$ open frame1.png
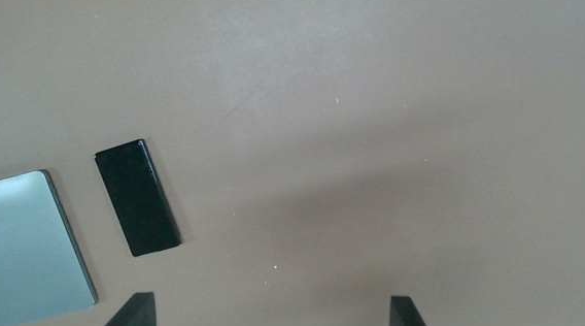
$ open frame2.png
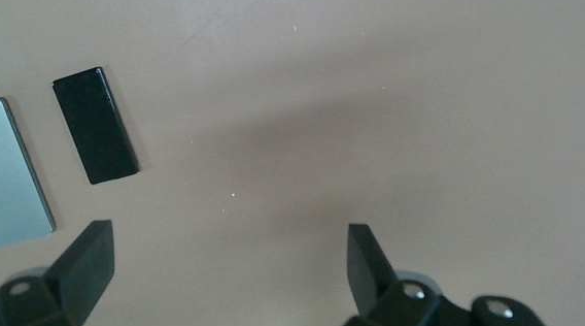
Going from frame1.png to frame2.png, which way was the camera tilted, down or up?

down

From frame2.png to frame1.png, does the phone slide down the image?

yes

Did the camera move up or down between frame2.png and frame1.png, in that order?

up

